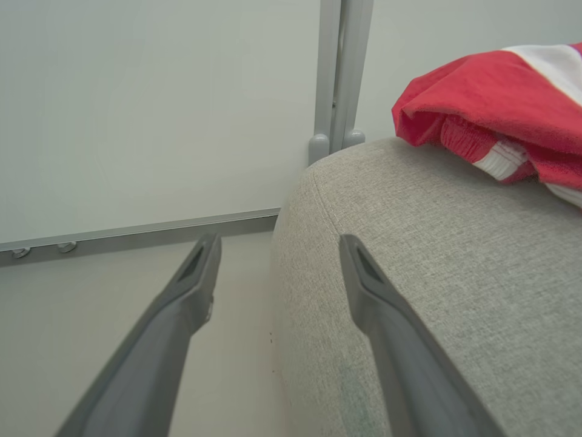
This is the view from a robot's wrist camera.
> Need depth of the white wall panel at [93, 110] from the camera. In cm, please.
42.5 cm.
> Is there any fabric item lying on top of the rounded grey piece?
Yes, a piece of cloth is lying on it.
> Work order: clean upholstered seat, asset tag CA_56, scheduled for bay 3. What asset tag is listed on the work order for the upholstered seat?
The asset tag listed is CA_56.
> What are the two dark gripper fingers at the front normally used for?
They are used for grasping and holding objects.
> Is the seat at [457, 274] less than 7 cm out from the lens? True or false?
False.
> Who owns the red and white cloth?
The photo can't tell me that.
